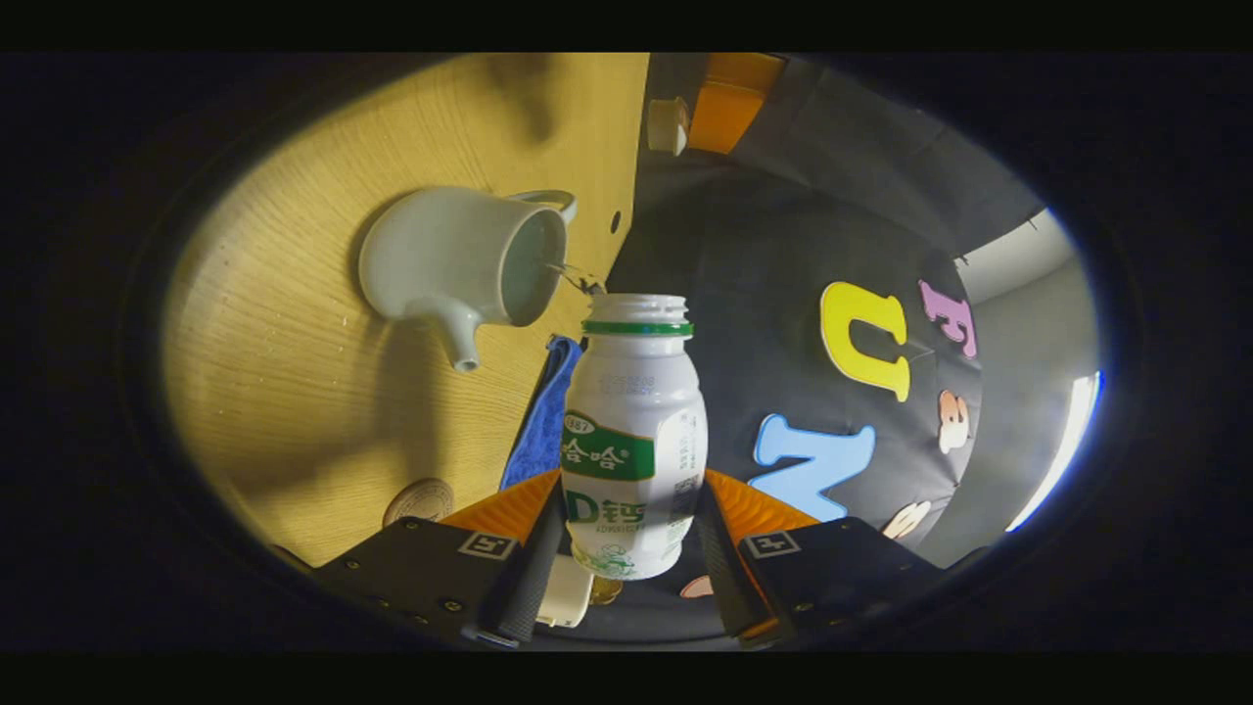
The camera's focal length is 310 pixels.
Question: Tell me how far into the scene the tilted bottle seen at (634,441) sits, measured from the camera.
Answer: About 0.097 meters.

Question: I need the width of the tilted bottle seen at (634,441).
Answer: About 0.053 meters.

